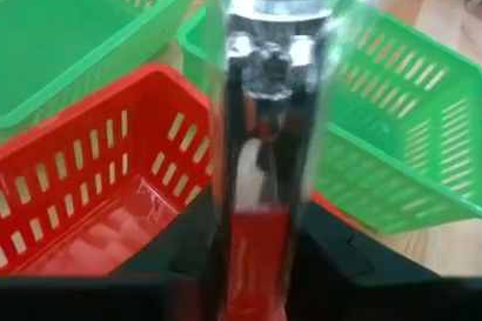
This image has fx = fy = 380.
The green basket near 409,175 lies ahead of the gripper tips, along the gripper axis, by 5.0 cm.
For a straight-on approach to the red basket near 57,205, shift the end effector 6.8 cm left and 1.8 cm down.
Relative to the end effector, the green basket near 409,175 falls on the right.
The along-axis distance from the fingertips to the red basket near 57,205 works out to 2.3 cm.
